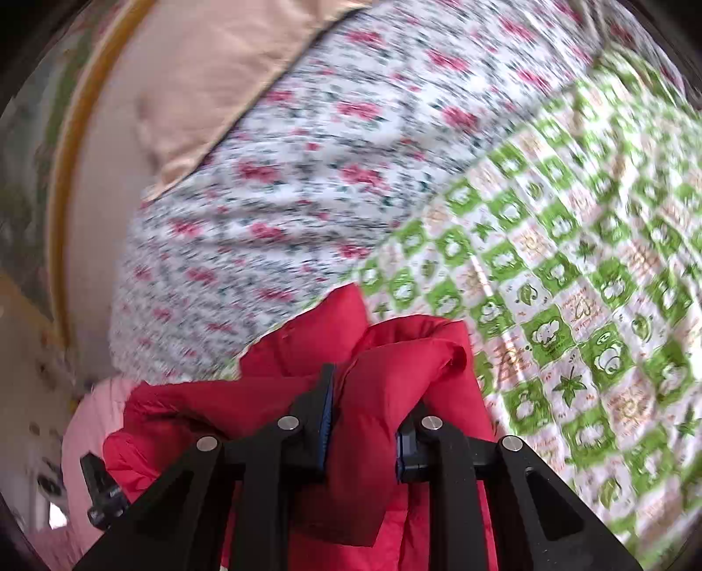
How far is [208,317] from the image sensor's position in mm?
443

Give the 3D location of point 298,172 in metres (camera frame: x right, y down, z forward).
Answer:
(-0.069, -0.156, 0.299)

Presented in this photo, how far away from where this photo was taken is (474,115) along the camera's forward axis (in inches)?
9.93

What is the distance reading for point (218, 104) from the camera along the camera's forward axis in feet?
0.874

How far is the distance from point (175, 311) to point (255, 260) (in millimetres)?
208

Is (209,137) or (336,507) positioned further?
(209,137)

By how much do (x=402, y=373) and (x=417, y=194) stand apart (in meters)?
0.289

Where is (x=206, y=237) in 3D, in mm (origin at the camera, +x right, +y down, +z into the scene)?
(-215, -90, 343)

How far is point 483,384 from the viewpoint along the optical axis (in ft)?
0.706

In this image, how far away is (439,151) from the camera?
289 millimetres

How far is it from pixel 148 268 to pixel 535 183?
1.884 feet

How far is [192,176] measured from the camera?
0.308 m

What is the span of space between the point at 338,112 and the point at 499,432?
372mm

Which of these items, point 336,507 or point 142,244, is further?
point 142,244

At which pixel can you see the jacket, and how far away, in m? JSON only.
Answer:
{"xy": [395, 364], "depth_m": 0.099}

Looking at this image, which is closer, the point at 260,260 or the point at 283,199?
the point at 283,199

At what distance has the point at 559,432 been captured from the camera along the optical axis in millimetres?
139

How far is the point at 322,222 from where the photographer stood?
344mm

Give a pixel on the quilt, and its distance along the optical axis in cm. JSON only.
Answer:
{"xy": [571, 285], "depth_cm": 18.1}
